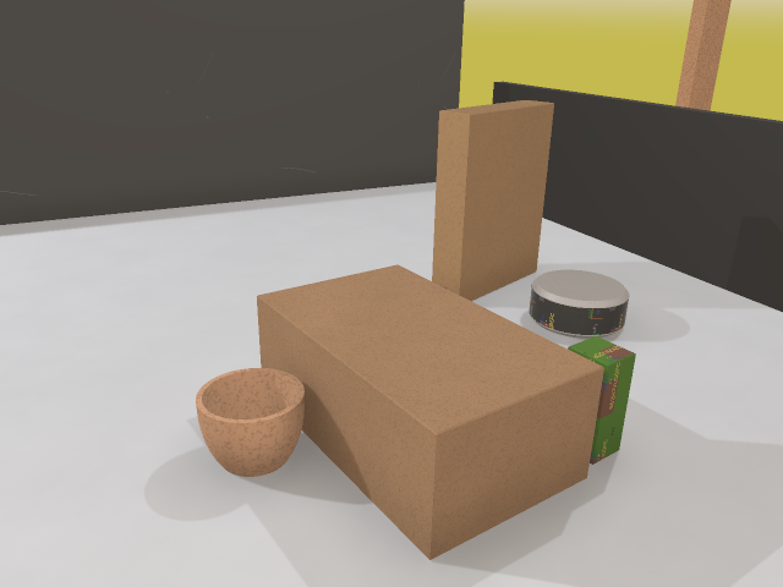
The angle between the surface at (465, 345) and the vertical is 90°.
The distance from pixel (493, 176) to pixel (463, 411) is 34.2 cm.
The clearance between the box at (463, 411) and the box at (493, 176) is 11.0 cm.
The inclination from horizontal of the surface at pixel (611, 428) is 90°.
